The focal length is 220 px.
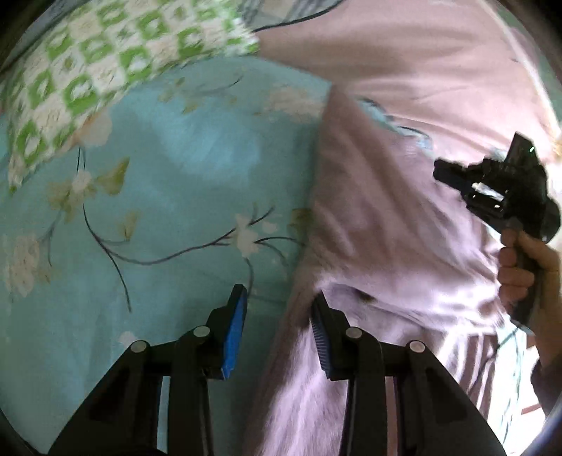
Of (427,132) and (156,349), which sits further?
(427,132)

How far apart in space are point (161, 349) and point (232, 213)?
97 mm

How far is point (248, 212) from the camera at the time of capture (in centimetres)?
14.7

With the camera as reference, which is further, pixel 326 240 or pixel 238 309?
pixel 326 240

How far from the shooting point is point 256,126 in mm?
179

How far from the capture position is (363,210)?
0.164 meters

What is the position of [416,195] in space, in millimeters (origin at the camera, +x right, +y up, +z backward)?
(155, 43, -207)

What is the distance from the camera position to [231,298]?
100 millimetres

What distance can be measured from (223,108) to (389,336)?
244 mm

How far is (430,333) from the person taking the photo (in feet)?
0.499

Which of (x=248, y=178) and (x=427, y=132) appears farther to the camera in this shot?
(x=427, y=132)

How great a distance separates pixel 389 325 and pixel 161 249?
0.171 metres

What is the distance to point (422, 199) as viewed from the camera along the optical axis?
20.9 centimetres

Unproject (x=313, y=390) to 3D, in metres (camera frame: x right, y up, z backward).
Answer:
(0.021, -0.099, -0.107)

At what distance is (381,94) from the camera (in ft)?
0.822

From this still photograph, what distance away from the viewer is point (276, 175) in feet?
0.553

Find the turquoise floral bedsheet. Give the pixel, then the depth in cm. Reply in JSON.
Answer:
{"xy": [158, 175], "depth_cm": 13.1}

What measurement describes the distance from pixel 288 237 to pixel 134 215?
10.6 cm
